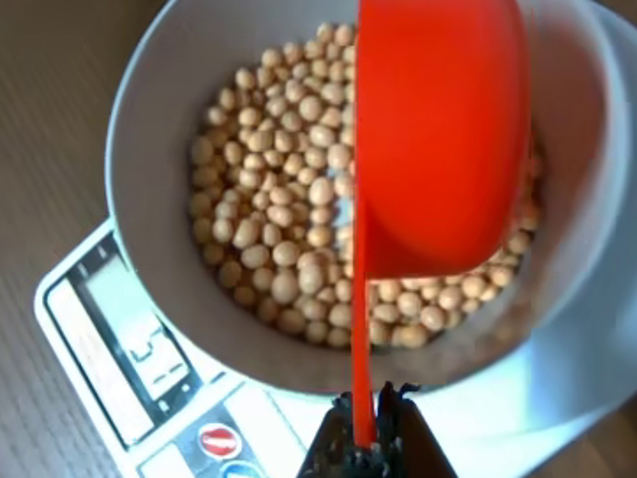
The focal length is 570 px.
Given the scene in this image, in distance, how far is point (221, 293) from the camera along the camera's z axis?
0.153 metres

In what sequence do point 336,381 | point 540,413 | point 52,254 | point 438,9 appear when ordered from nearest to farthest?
1. point 438,9
2. point 336,381
3. point 540,413
4. point 52,254

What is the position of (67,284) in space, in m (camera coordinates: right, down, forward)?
(-0.092, 0.017, 0.217)

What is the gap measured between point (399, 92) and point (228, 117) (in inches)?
3.57

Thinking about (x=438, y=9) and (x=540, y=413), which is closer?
(x=438, y=9)

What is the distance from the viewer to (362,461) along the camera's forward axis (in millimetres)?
77

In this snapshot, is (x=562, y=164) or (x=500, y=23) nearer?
(x=500, y=23)

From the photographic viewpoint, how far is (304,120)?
0.556 feet

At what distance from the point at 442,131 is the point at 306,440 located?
0.410 feet

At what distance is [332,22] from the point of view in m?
0.169

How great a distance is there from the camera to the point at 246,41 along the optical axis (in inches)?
6.47

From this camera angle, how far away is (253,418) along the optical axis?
0.615ft

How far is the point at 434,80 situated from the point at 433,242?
0.087 feet

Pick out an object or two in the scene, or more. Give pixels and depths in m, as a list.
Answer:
- red scoop (442,110): 0.087 m

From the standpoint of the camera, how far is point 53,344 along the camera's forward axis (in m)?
0.216

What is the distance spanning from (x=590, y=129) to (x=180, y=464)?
163 mm

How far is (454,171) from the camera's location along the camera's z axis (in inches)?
3.53

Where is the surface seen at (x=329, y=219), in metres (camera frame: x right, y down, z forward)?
(0.003, -0.005, 0.163)
